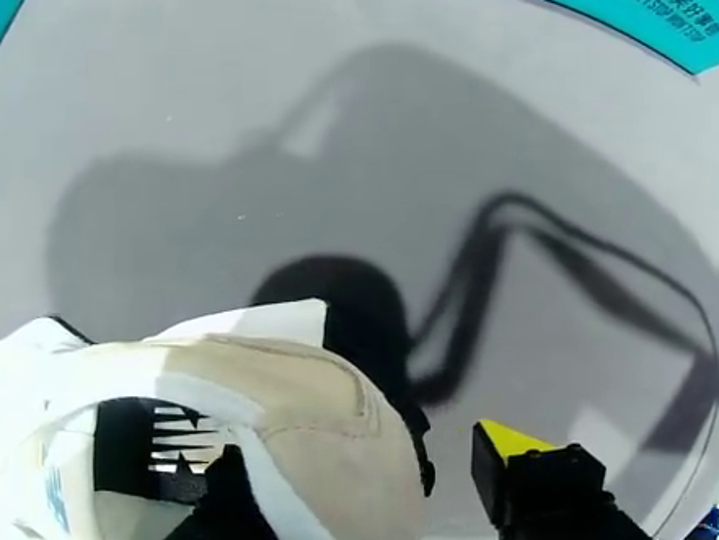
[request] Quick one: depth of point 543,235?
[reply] The distance between the camera and point 543,235 comes out to 6.7 inches.
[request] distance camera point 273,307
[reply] The estimated depth of point 273,307 from the camera is 5.9 inches.
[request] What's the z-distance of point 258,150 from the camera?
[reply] From the viewpoint of this photo, point 258,150 is 6.1 inches away.
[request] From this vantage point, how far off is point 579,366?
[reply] The camera sees point 579,366 at a depth of 6.7 inches.
